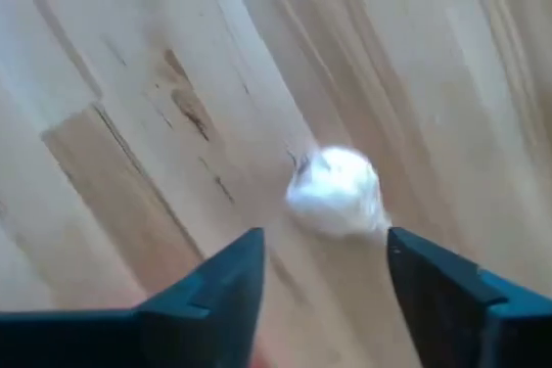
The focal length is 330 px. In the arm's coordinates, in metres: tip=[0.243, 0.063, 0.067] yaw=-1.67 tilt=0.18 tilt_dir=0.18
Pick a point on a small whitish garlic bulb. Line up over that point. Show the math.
Small whitish garlic bulb: at (333, 200)
Spot straight below the gripper: (329, 211)
Gap right in the image ~ 0.001 m
Gap up in the image ~ 0.005 m
Image right, in the arm's axes = (cos(yaw), sin(yaw)) = (cos(-1.67), sin(-1.67)) = (-0.099, -0.995)
Image up, in the arm's axes = (-sin(yaw), cos(yaw)) = (0.995, -0.099)
Move = gap right * image right + gap up * image up = 0.001 * (-0.099, -0.995) + 0.005 * (0.995, -0.099) = (0.005, -0.001) m
Target = tip + move = (0.243, 0.063) + (0.005, -0.001) = (0.248, 0.062) m
Distance to move = sqrt(0.005**2 + (-0.001)**2) = 0.005 m
Already lined up (within 0.02 m)? 0.005 < 0.02, so yes
